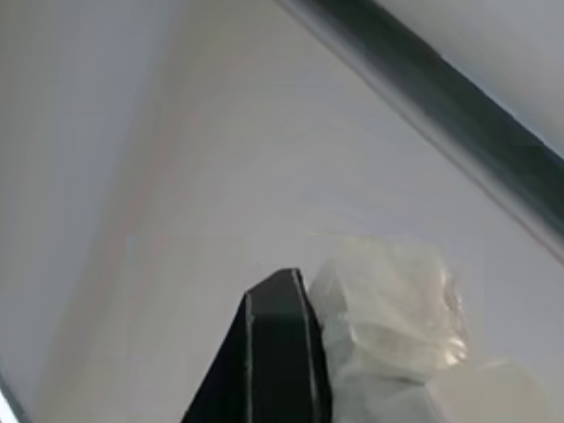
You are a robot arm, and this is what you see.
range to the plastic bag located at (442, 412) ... 6.6 cm
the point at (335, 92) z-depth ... 81.8 cm
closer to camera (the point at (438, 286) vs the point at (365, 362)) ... the point at (365, 362)
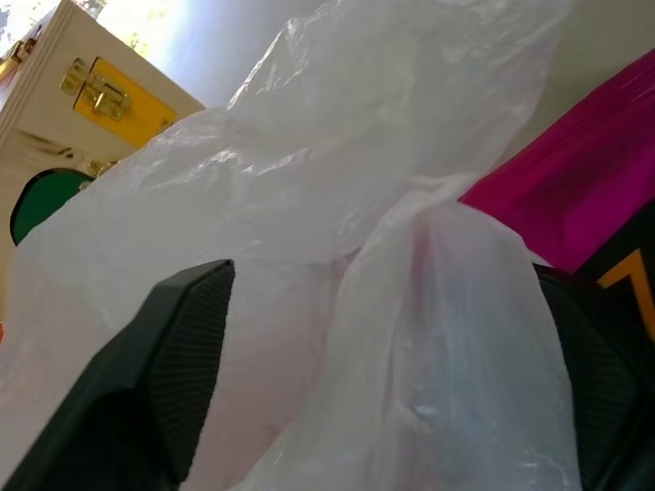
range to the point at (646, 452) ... 6.2 cm
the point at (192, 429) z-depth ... 7.8 cm
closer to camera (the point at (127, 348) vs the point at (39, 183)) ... the point at (127, 348)
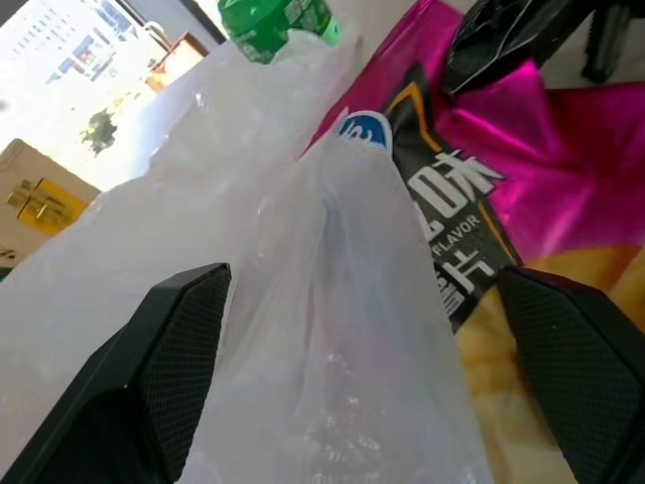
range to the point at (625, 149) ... 10.7 cm
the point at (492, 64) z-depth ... 12.6 cm
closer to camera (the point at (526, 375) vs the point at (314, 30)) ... the point at (526, 375)
